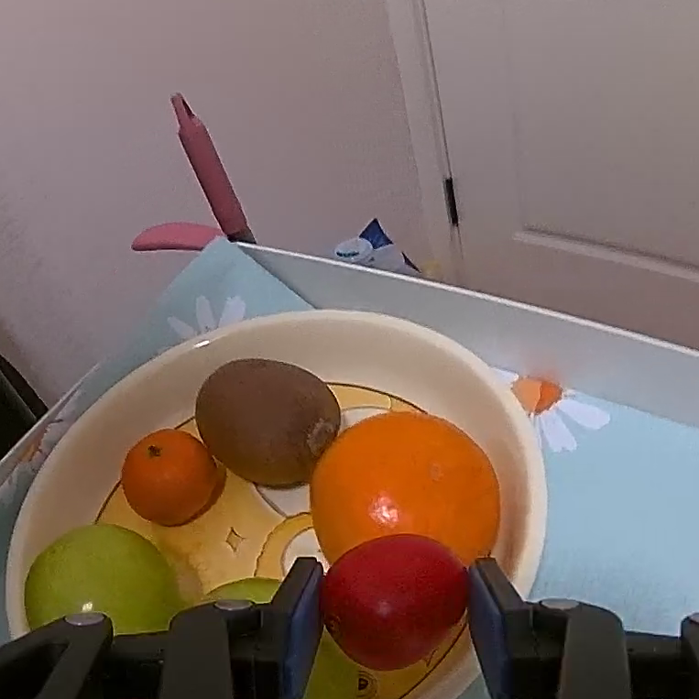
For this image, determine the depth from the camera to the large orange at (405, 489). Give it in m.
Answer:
It's roughly 0.202 m from the lens.
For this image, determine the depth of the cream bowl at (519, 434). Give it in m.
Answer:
It's roughly 0.231 m from the lens.
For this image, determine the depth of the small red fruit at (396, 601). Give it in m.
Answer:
It's roughly 0.127 m from the lens.
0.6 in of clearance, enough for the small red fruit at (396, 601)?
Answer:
nope
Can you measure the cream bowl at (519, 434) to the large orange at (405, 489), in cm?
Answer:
Just about 5.1 cm.
